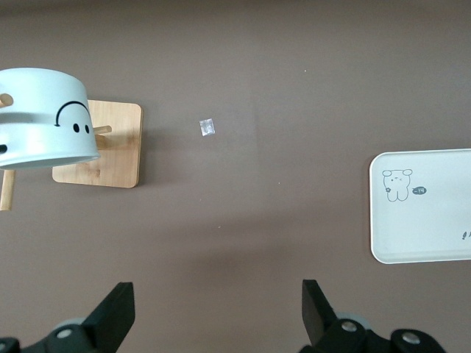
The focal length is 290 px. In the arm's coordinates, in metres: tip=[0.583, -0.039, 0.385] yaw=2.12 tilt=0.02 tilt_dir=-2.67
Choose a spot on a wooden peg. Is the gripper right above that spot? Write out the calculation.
Wooden peg: pixel (9, 174)
Spot straight below the gripper: (232, 197)
Error right in the image: about -0.242 m
Error up in the image: about 0.062 m
Image right, in the arm's axes = (cos(yaw), sin(yaw)) = (cos(2.12), sin(2.12)) = (-0.522, 0.853)
Image up, in the arm's axes = (-sin(yaw), cos(yaw)) = (-0.853, -0.522)
Move = error right * image right + error up * image up = -0.242 * (-0.522, 0.853) + 0.062 * (-0.853, -0.522) = (0.073, -0.239) m
Target = tip + move = (0.583, -0.039) + (0.073, -0.239) = (0.656, -0.278) m
Length of the move = sqrt(0.073^2 + (-0.239)^2) = 0.250 m
Lined up (within 0.02 m)? 0.250 >= 0.02, so no
